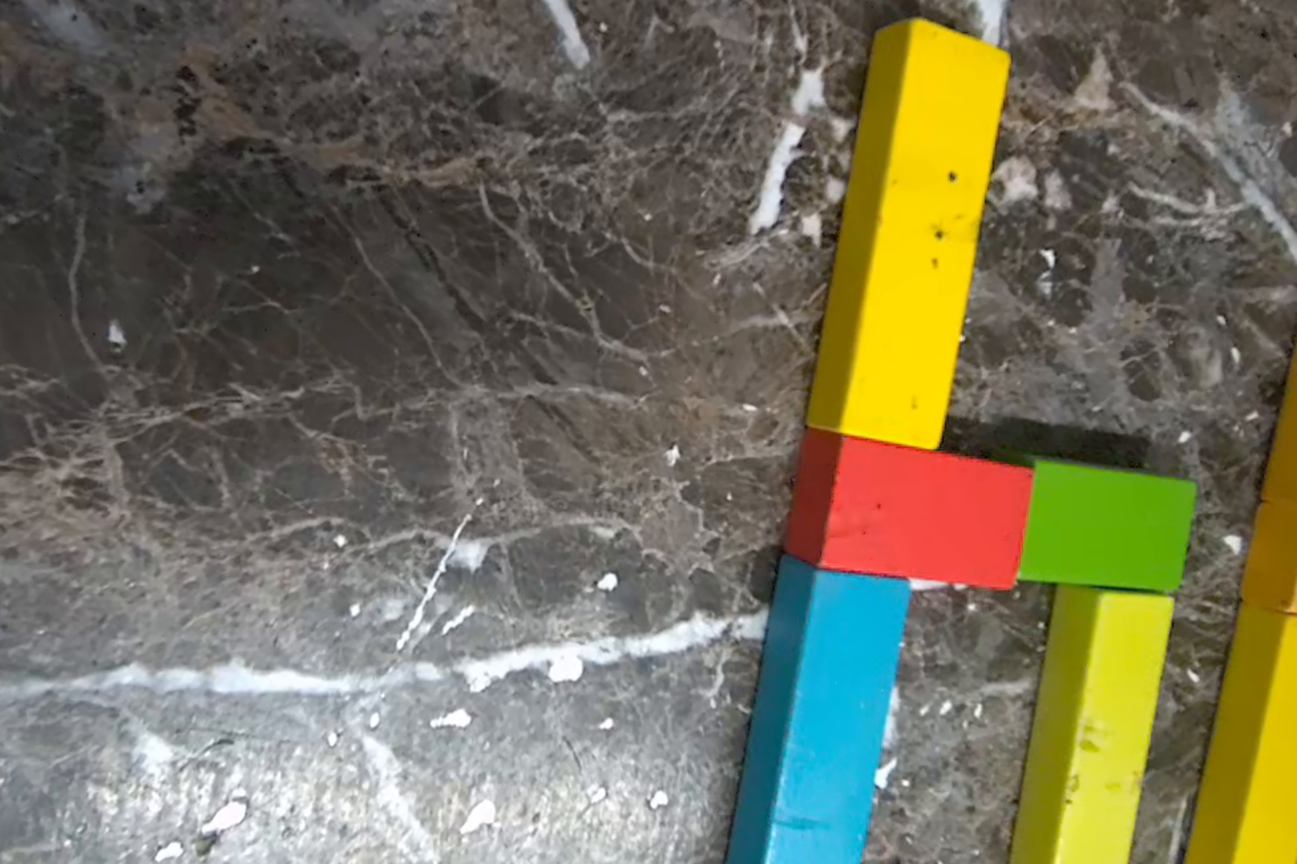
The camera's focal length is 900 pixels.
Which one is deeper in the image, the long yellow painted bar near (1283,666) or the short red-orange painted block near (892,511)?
long yellow painted bar
